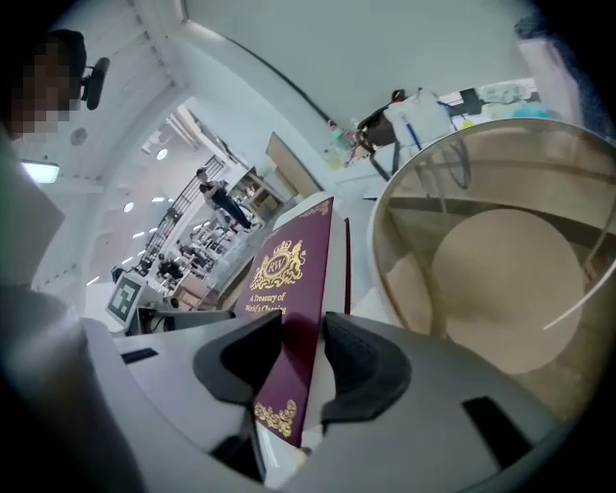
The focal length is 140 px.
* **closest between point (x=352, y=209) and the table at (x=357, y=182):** Point (x=352, y=209)
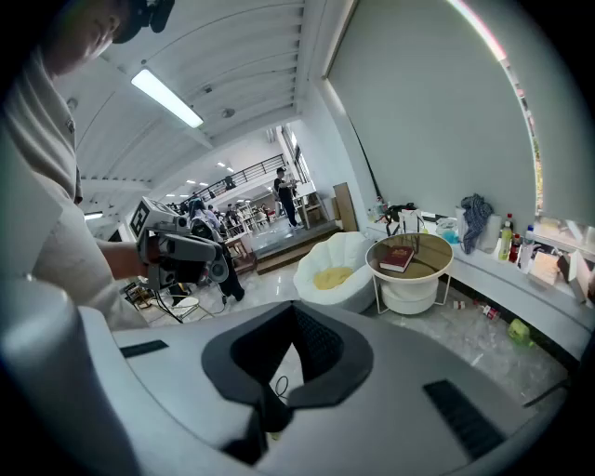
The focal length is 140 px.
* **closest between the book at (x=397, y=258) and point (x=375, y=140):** The book at (x=397, y=258)
